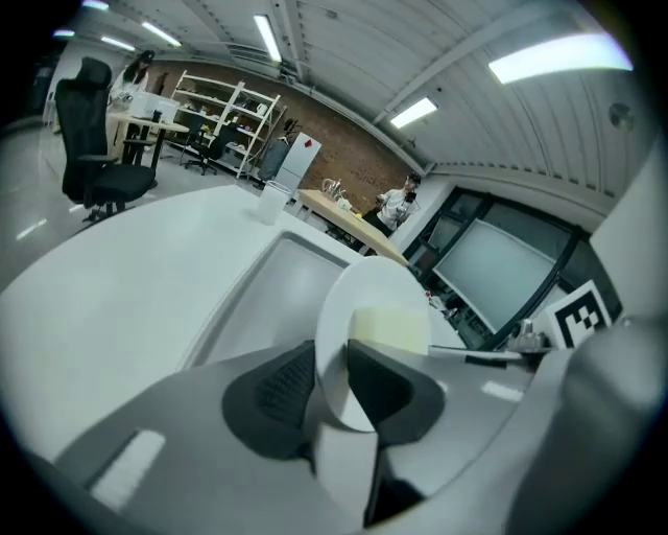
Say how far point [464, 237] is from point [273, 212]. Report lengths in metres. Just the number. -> 3.189
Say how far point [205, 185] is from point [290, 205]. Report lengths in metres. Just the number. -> 1.754
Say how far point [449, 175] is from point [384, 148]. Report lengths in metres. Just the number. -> 1.582
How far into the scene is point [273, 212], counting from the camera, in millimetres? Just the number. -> 295
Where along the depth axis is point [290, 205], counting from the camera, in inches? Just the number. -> 127.7
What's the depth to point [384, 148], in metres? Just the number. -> 3.110
